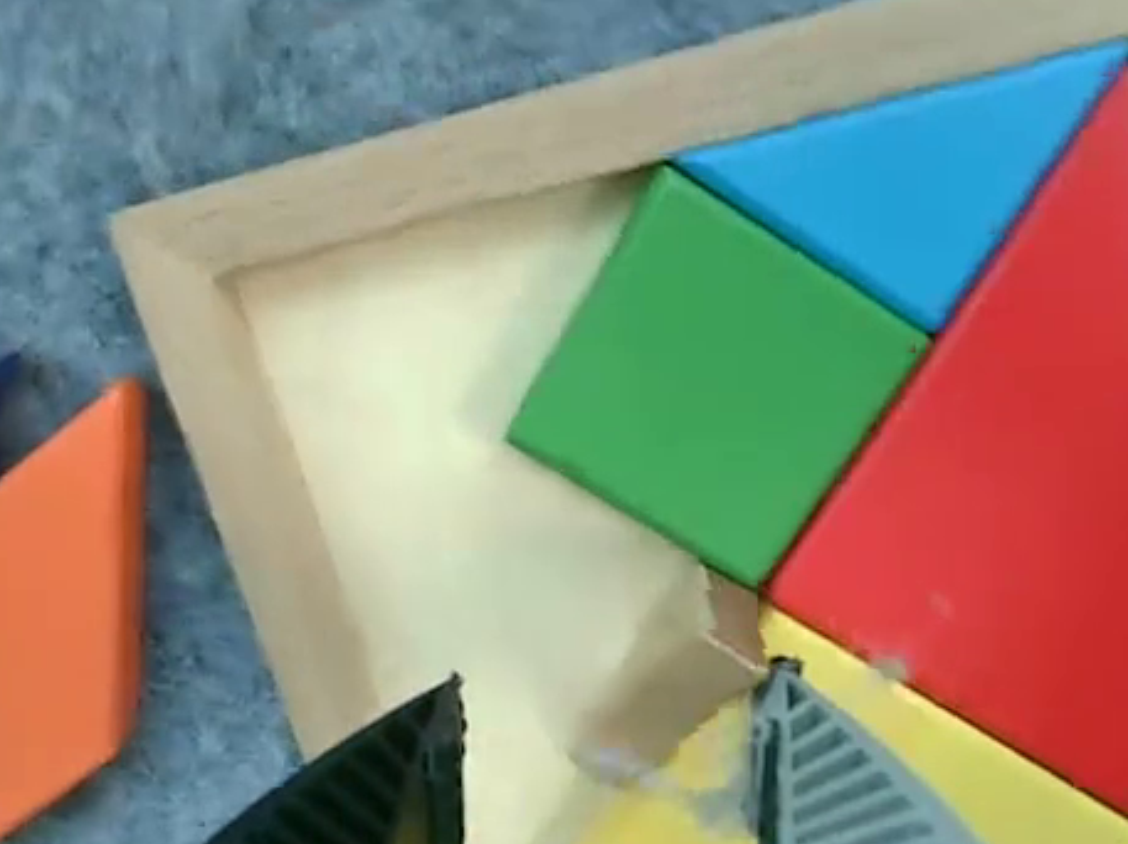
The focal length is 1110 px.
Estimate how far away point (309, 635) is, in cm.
14.2
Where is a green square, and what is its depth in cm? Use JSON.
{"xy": [719, 378], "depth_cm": 12.4}
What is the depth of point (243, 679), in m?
0.149
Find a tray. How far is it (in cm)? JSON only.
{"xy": [235, 430], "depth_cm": 13.4}
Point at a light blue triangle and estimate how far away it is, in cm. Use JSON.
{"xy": [916, 171], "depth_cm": 11.7}
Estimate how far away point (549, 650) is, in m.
0.143
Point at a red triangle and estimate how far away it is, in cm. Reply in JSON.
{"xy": [1015, 499], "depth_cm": 12.7}
